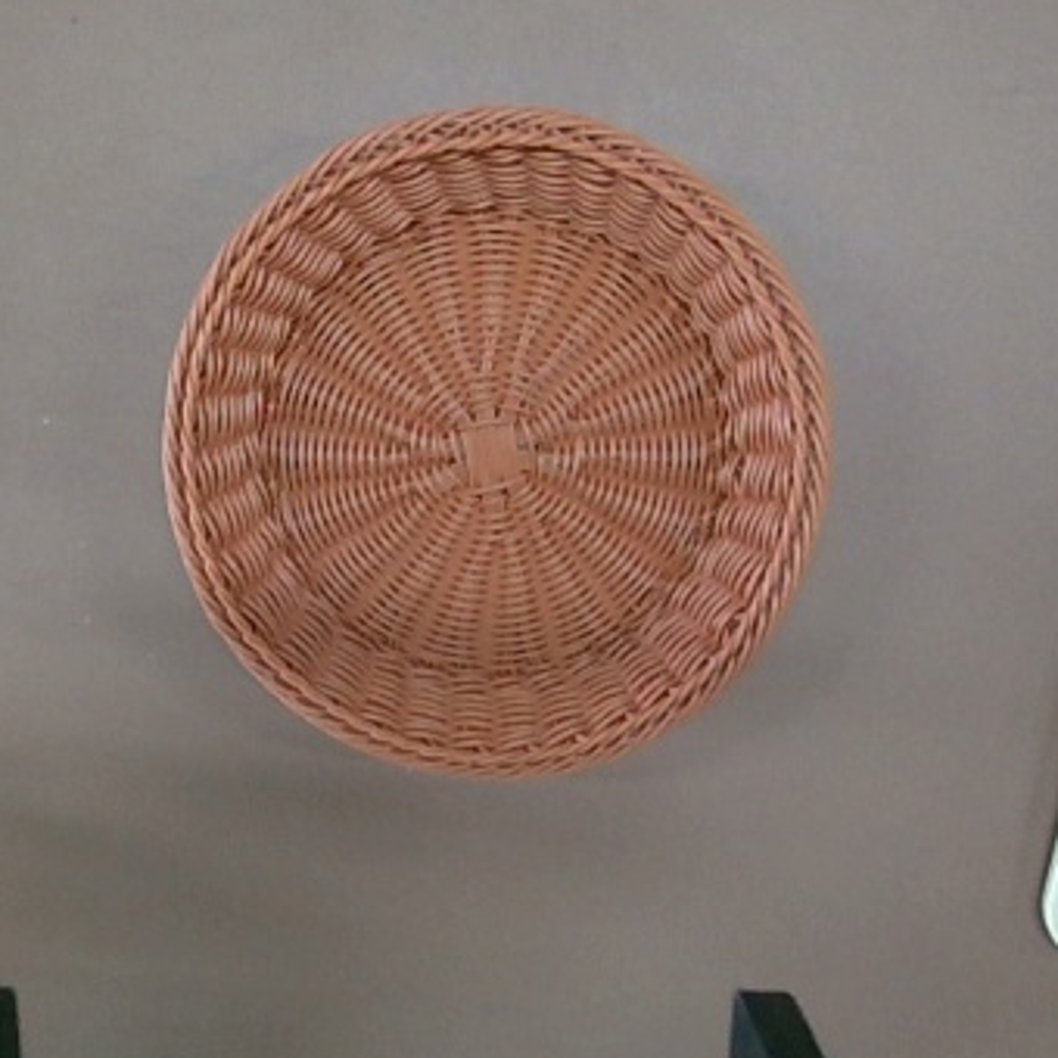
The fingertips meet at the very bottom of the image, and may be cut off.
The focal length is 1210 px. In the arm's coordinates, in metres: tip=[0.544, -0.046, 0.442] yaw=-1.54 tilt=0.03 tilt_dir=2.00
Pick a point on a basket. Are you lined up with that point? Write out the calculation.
Basket: at (499, 440)
Spot straight below the gripper: (470, 573)
Error right in the picture ≈ 0.015 m
Error up in the picture ≈ 0.065 m
Picture right, in the arm's axes = (cos(yaw), sin(yaw)) = (cos(-1.54), sin(-1.54)) = (0.031, -1.000)
Picture up, in the arm's axes = (-sin(yaw), cos(yaw)) = (1.000, 0.031)
Move = error right × picture right + error up × picture up = 0.015 × (0.031, -1.000) + 0.065 × (1.000, 0.031) = (0.065, -0.013) m
Target = tip + move = (0.544, -0.046) + (0.065, -0.013) = (0.609, -0.059) m
Distance to move = √(0.065² + (-0.013)²) = 0.066 m
Lined up (within 0.02 m)? 0.066 ≥ 0.02, so no
